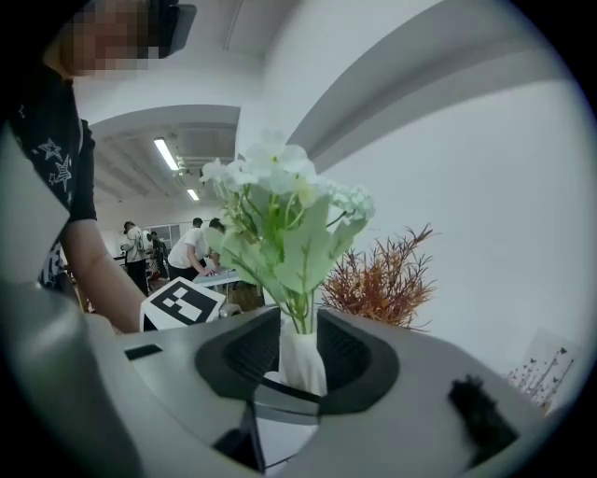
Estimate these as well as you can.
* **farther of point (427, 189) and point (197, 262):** Point (197, 262).
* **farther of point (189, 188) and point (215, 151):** Point (189, 188).
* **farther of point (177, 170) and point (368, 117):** Point (177, 170).
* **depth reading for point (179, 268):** 130 centimetres.
